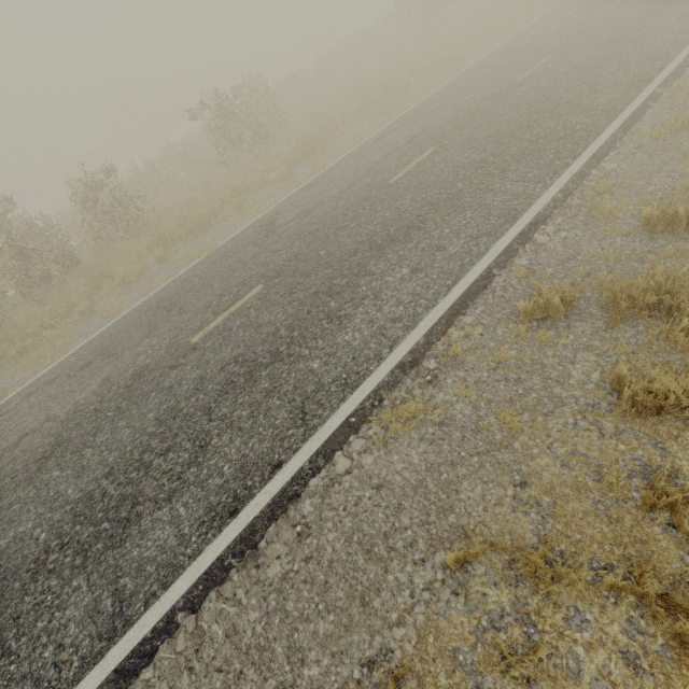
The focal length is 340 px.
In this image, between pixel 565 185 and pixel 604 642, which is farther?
pixel 565 185

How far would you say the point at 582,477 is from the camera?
3154mm

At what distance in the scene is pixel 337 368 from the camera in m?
4.87

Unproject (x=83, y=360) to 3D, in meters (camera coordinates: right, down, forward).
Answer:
(-5.84, 0.35, 7.71)

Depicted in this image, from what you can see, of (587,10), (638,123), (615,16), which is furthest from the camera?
(587,10)

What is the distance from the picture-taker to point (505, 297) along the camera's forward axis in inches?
194

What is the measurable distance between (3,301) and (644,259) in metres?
19.5

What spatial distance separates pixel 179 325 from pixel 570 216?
7476mm

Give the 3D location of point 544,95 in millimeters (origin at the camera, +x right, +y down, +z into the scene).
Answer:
(5086, -6347, 8773)

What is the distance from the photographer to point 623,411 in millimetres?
3391

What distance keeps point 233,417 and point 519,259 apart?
4.92 m

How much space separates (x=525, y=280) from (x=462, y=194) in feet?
9.26

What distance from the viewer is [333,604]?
3.15 m

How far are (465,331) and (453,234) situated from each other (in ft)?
7.52

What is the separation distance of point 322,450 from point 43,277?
1403cm

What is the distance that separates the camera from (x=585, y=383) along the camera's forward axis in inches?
147

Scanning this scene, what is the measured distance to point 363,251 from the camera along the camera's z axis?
6637mm

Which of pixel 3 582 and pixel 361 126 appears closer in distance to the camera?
pixel 3 582

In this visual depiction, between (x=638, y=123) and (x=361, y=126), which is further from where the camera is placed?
(x=361, y=126)

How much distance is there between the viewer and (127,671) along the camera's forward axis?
10.7ft

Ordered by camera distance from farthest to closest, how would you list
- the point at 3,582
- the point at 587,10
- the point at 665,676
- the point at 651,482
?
the point at 587,10, the point at 3,582, the point at 651,482, the point at 665,676
